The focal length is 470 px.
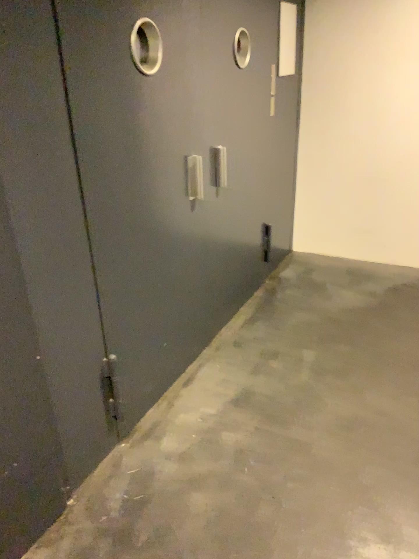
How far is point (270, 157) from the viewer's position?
3.24 m

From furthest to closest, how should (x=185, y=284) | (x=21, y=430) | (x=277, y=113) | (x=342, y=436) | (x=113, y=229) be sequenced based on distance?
(x=277, y=113) → (x=185, y=284) → (x=342, y=436) → (x=113, y=229) → (x=21, y=430)

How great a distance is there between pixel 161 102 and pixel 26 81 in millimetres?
716

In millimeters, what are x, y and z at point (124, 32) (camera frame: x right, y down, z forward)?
(-295, -843, 1633)

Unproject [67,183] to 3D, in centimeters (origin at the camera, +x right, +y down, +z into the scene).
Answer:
(-46, -29, 152)

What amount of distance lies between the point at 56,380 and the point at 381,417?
1.42m

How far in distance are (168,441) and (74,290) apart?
823 mm

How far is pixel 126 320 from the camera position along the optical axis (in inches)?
77.4

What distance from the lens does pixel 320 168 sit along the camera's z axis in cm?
362

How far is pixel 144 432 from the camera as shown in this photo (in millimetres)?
2070

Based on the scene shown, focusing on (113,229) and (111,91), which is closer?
(111,91)

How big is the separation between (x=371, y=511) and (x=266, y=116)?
7.58ft

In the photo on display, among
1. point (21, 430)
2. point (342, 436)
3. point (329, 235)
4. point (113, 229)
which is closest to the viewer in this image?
point (21, 430)

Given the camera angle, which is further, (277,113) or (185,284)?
(277,113)

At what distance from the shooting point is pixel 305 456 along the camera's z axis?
6.30ft

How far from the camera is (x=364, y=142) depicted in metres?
3.39

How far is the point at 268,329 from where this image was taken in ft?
9.29

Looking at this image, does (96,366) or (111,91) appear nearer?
(111,91)

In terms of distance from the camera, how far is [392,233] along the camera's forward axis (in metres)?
3.53

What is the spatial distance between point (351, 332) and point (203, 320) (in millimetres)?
888

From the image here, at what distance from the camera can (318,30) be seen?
3244 millimetres

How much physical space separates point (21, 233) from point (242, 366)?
148cm

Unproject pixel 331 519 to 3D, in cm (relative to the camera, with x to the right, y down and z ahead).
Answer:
(44, 88, 166)
